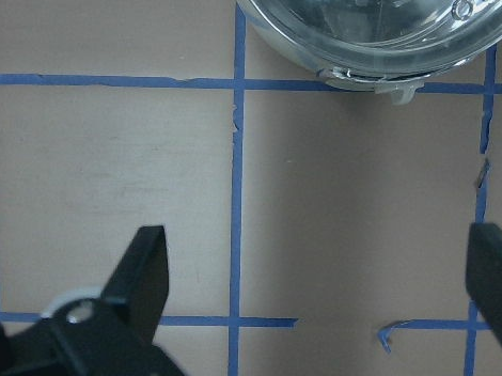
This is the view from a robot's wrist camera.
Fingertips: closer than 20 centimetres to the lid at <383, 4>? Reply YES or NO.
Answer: NO
